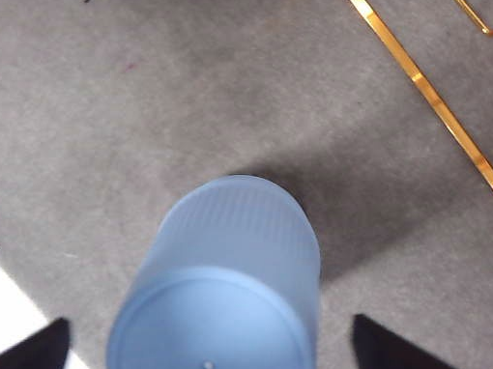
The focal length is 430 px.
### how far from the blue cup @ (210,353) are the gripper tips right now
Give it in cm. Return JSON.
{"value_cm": 0.8}

